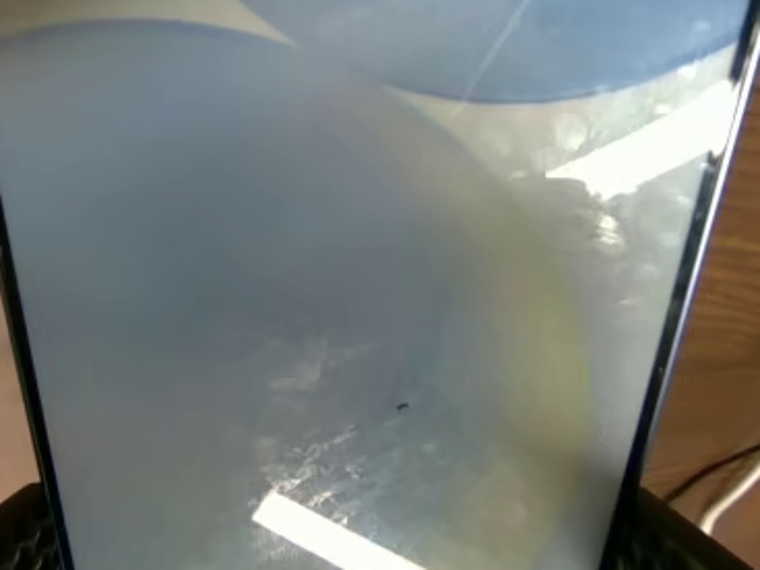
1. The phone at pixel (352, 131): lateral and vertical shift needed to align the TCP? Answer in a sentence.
To aim the arm at the phone at pixel (352, 131), jog it 0.004 meters right and 0.058 meters up.
